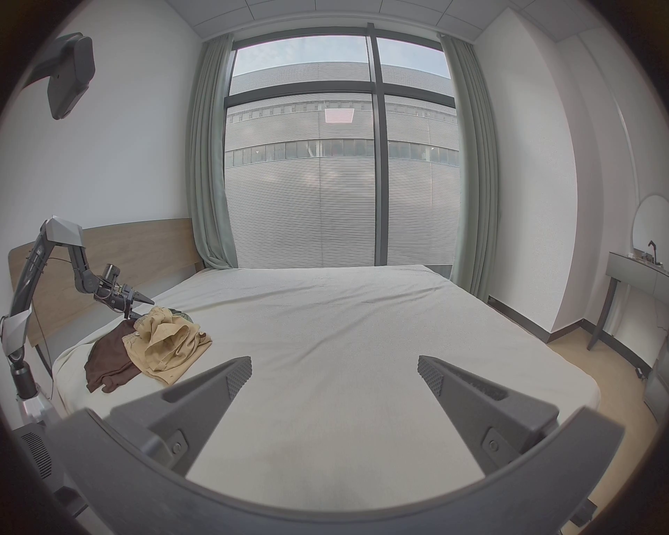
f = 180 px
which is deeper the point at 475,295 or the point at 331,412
Looks like the point at 475,295.
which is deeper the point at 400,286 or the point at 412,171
Looks like the point at 412,171.
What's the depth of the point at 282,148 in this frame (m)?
Estimated at 1.35 metres.
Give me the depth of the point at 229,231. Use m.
Its depth is about 1.42 metres.
